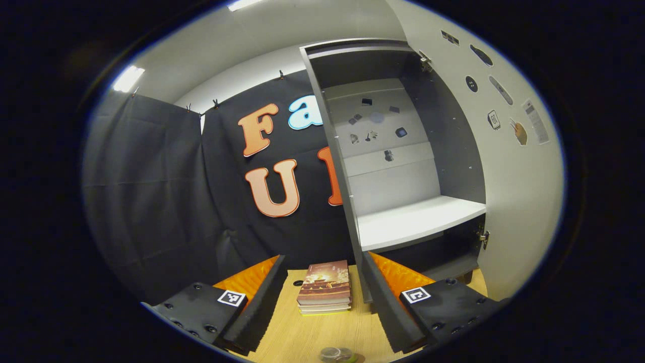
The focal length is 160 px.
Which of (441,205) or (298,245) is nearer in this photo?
(441,205)

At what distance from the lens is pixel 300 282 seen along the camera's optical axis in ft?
2.177

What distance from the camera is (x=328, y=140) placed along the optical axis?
30.8 centimetres

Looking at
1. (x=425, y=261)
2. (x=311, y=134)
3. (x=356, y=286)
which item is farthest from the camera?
(x=311, y=134)

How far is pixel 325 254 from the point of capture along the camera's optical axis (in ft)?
2.639

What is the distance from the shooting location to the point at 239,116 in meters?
0.870

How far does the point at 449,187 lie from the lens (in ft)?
1.462

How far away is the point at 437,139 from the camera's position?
0.454 m

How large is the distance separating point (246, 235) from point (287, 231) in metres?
0.282

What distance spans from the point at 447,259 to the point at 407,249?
0.607 ft

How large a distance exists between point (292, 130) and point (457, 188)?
0.801 m

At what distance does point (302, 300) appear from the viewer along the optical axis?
0.392 meters

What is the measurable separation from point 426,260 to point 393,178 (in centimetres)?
36.6

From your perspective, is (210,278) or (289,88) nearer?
(210,278)

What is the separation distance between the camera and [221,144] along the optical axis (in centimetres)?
86.9

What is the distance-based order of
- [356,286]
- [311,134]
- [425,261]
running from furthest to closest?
[311,134]
[356,286]
[425,261]

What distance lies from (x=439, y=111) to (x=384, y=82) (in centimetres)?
32.6

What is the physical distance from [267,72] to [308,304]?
59.95 inches

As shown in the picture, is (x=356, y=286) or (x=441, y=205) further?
(x=356, y=286)

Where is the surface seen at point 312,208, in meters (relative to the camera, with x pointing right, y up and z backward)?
(-0.047, -0.147, -0.785)

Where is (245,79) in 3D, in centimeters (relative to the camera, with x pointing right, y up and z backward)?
(-59.8, 91.9, -91.5)

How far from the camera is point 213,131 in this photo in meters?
0.871

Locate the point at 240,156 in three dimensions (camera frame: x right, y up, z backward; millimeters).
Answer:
(-477, 175, -852)
